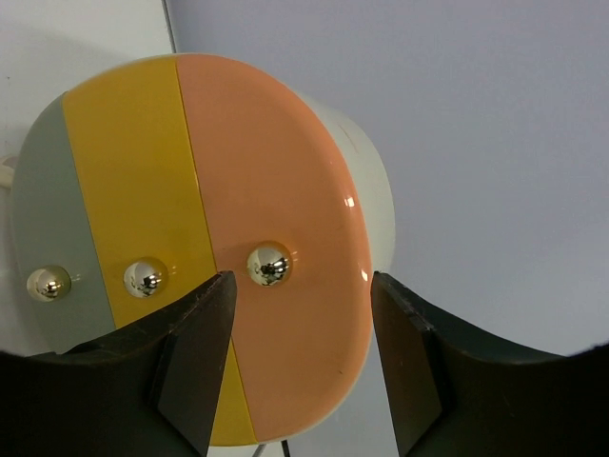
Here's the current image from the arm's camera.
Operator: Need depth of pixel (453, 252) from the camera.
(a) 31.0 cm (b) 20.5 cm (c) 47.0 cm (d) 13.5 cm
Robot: (c) 47.0 cm
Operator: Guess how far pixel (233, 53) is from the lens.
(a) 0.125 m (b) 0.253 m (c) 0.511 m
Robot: (c) 0.511 m
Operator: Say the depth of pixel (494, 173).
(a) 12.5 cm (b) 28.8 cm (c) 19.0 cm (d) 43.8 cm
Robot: (d) 43.8 cm
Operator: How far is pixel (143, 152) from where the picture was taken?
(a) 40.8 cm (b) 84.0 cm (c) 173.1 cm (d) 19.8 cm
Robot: (d) 19.8 cm
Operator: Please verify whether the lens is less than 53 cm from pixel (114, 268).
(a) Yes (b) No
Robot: (a) Yes
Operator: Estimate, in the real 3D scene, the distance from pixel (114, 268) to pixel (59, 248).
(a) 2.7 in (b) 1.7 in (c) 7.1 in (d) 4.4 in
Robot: (b) 1.7 in
